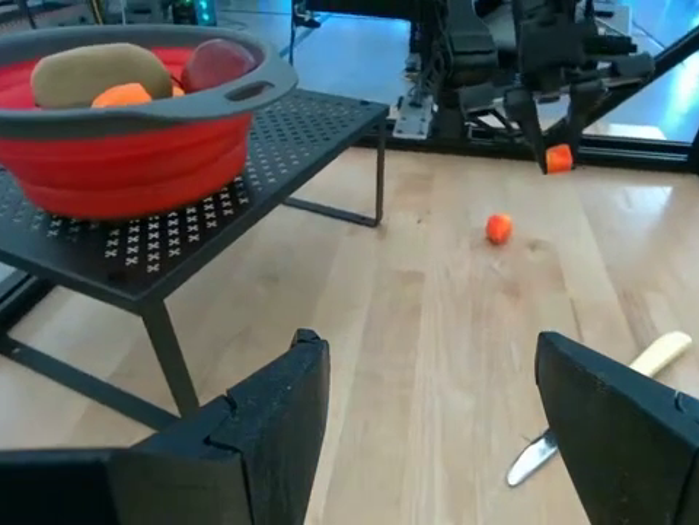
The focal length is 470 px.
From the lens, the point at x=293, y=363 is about 9 centimetres away.
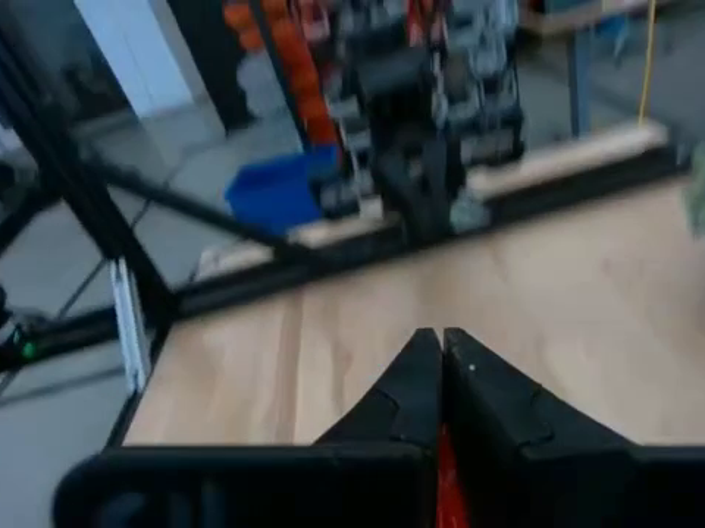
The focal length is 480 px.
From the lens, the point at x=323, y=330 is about 54 centimetres away.
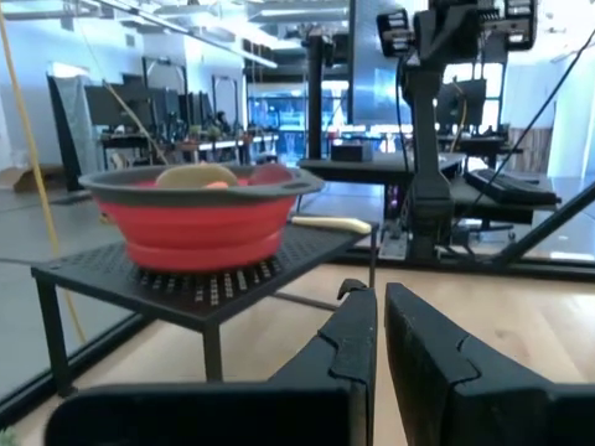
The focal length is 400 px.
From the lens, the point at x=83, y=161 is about 546 centimetres away.
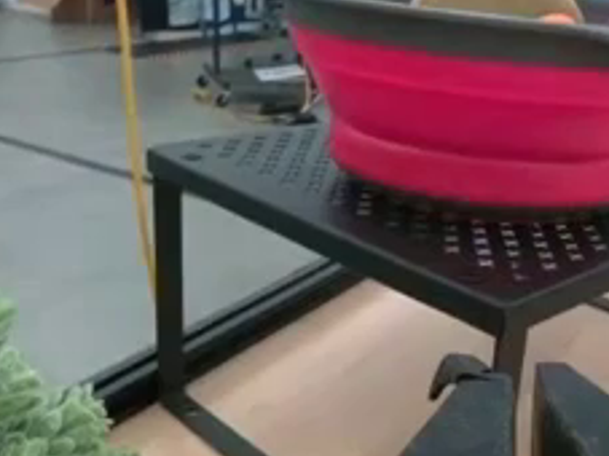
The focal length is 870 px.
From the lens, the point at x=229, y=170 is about 39 centimetres away.
